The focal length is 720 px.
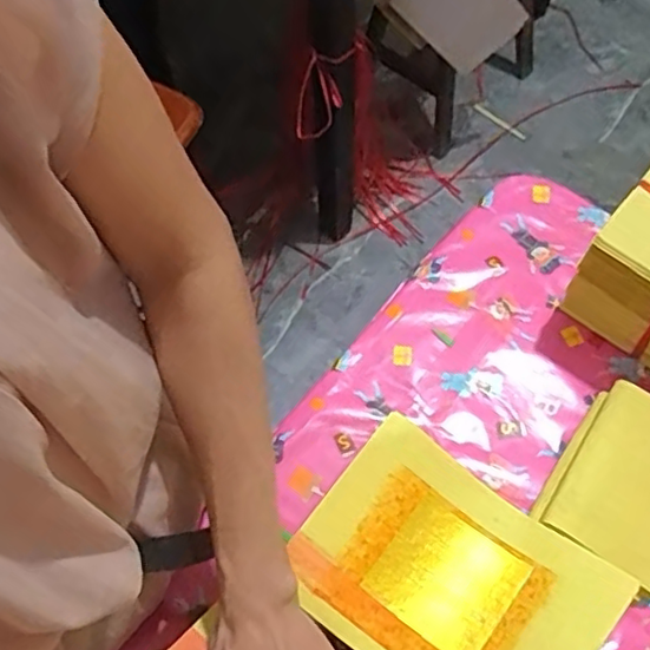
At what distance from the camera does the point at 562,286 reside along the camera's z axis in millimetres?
733

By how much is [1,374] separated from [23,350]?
1.2 centimetres

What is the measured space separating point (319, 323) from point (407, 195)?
1.245 ft

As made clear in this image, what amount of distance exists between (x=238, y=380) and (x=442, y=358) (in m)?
0.323

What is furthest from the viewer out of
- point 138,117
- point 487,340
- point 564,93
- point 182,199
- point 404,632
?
point 564,93

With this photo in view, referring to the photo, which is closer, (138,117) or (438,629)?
(138,117)

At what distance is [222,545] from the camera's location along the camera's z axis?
442 mm

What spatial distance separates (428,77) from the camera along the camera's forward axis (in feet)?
5.538

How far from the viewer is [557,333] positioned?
709 mm

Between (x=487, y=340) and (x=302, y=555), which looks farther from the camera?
(x=487, y=340)

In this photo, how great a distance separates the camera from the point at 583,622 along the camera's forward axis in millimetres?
486

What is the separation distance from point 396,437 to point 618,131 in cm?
148.6

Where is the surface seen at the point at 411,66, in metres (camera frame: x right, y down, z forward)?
(0.195, -0.561, 1.691)

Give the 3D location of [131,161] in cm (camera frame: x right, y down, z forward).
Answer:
(-9.0, -7.4, 35.3)

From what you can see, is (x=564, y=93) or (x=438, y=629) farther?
(x=564, y=93)

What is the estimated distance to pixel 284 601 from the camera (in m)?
0.454

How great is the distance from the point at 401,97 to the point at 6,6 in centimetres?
169.5

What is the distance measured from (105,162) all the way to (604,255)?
1.423 feet

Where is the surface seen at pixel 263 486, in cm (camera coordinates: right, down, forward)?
(-3.8, 10.2, 44.1)

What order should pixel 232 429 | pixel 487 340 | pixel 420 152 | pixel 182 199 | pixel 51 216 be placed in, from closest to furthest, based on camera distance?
pixel 51 216
pixel 182 199
pixel 232 429
pixel 487 340
pixel 420 152

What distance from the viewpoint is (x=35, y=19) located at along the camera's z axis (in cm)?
24.9

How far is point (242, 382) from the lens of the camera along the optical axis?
0.426 metres

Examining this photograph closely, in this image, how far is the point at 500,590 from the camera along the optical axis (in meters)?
0.512
